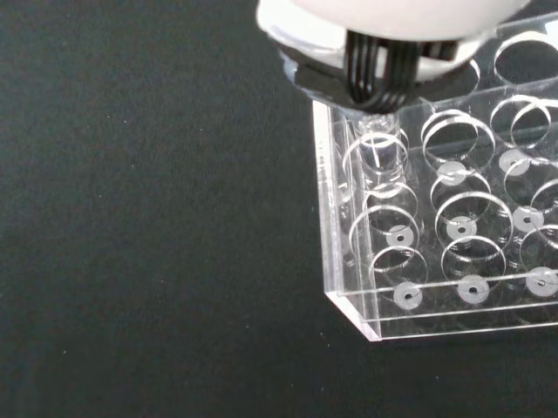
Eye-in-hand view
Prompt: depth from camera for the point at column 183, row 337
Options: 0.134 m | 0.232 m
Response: 0.232 m

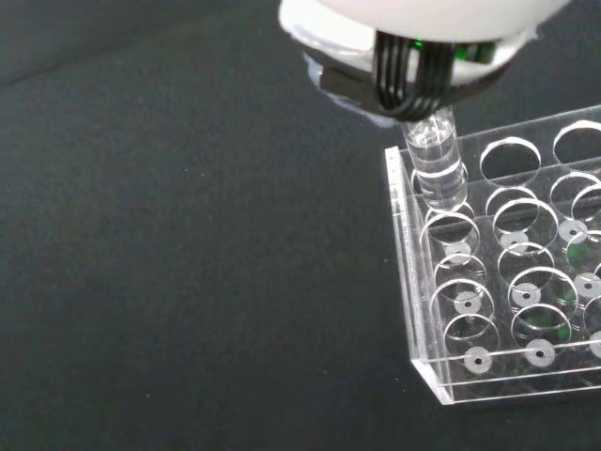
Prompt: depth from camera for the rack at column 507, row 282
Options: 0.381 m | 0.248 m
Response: 0.248 m

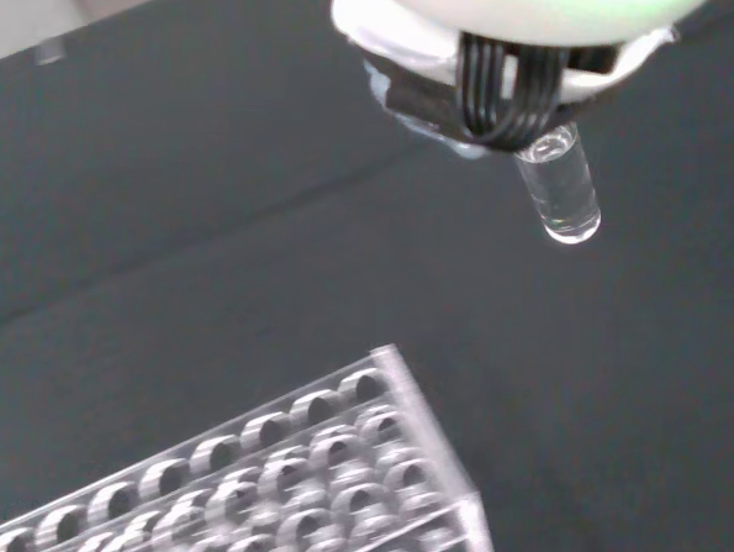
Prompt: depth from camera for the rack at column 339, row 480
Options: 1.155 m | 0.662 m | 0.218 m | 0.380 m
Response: 0.380 m

